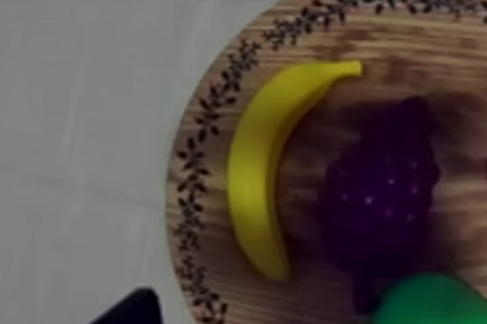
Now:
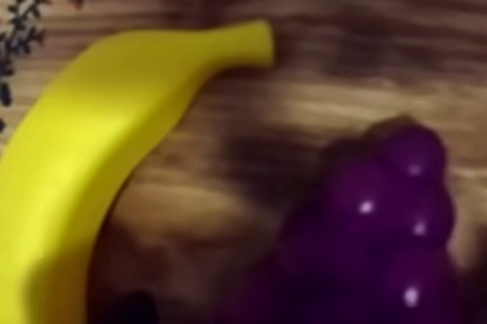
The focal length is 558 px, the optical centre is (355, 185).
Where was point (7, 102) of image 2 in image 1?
[238, 90]
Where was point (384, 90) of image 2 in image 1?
[405, 87]
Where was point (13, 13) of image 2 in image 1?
[241, 51]
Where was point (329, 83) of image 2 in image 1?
[383, 85]
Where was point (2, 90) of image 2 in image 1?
[234, 85]
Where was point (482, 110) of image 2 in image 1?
[446, 94]
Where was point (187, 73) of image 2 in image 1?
[328, 77]
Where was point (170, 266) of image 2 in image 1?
[313, 161]
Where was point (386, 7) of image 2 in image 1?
[406, 54]
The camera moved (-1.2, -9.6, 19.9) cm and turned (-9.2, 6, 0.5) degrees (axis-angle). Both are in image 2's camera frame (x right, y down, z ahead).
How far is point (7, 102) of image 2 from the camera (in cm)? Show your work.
Same point in image 1: (238, 90)
Lens distortion: too large to triangulate
Depth ≈ 14.2 cm
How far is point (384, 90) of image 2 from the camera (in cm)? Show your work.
Same point in image 1: (405, 87)
Lens distortion: small
Without the rotation = (405, 87) rotated by (9.2, -6, -0.5) degrees = (346, -9)
Shift in y = -9 - 90 = -99 px
Pixels from centre = -9 - 185 = -194 px
Depth = (focal length · move down - pixels from centre · move ahead) / shift = (558 · (-9.6) - (-194) · 19.9) / (-99) = (-5356.8 - (-3860.6)) / (-99) = -1496.2 / (-99) = 15.1 cm
